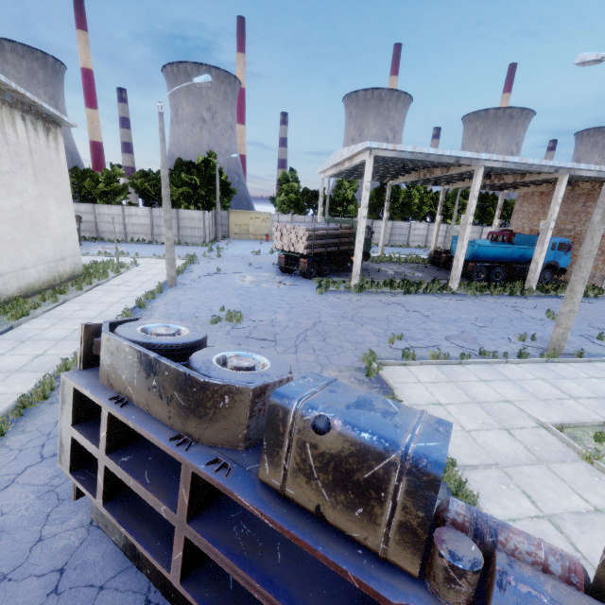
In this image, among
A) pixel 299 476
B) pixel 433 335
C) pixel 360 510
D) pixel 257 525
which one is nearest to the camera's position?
pixel 360 510

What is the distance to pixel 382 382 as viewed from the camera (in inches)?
340

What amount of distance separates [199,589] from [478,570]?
8.74 ft

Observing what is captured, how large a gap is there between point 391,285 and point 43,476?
17.8 m

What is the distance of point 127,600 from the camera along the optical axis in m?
3.60

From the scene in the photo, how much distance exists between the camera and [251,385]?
10.1 ft

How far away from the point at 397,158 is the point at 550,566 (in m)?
19.6

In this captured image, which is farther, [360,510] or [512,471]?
[512,471]

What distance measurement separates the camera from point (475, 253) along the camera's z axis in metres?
22.7

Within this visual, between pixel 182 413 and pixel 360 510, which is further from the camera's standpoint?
pixel 182 413

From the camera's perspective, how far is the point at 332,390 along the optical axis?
2787 millimetres

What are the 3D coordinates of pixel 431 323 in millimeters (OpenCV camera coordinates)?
(5835, 962, 13680)

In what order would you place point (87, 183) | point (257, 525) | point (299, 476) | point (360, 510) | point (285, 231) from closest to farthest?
1. point (360, 510)
2. point (299, 476)
3. point (257, 525)
4. point (285, 231)
5. point (87, 183)

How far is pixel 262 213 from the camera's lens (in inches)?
1667

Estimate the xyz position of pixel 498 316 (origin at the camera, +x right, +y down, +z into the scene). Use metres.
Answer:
(10.00, 0.70, 15.42)

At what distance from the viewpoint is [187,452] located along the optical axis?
2.97 m

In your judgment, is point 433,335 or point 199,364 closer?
point 199,364

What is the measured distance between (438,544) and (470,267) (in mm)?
24842

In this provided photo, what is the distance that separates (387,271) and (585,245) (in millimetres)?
15481

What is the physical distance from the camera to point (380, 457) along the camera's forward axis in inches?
83.0

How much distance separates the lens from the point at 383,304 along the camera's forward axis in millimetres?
16062

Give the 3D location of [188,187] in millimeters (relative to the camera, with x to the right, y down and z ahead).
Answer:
(-13497, -13609, 35844)

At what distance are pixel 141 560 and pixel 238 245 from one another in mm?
34386
